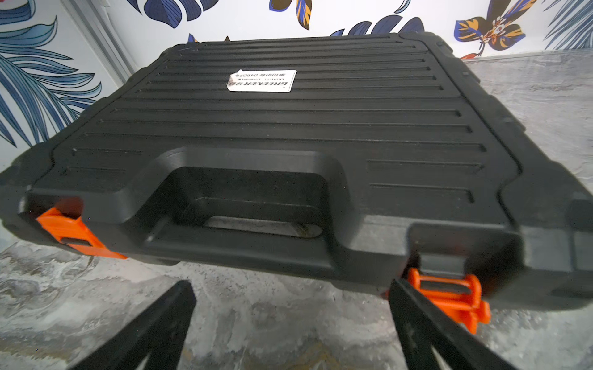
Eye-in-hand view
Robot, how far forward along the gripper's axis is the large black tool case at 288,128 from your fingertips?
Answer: 8.1 cm
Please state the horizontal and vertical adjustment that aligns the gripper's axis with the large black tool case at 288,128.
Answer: 0.2 cm to the left, 5.0 cm up
